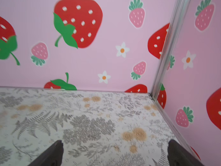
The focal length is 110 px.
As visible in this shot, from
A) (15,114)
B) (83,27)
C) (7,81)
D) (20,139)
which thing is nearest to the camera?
(20,139)

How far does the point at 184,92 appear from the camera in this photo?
388 mm

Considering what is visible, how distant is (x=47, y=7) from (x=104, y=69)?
12.00 inches

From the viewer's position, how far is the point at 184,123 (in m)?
0.38

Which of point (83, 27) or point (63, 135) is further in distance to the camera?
point (83, 27)

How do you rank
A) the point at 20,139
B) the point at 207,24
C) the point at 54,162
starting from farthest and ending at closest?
the point at 207,24
the point at 20,139
the point at 54,162

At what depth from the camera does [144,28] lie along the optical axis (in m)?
0.45

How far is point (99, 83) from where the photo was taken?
54.5 cm

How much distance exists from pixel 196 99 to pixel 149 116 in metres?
0.16

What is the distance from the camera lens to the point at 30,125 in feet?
1.09

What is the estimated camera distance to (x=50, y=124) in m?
0.34

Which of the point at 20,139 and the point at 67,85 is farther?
the point at 67,85

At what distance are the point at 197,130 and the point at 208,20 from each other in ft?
1.06

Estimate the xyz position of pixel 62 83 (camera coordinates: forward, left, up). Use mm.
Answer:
(534, 230, -3)

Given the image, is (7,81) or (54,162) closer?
(54,162)

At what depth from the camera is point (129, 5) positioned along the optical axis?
418 mm

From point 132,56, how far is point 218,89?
1.051ft

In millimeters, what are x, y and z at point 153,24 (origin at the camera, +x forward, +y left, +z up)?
(449, -181, 233)

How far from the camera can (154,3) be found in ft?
1.38

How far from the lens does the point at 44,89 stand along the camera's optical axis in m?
0.50

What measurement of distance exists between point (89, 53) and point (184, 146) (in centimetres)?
48.4

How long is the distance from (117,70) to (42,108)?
33.8 cm

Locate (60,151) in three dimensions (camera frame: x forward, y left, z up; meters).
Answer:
(0.092, 0.042, -0.054)
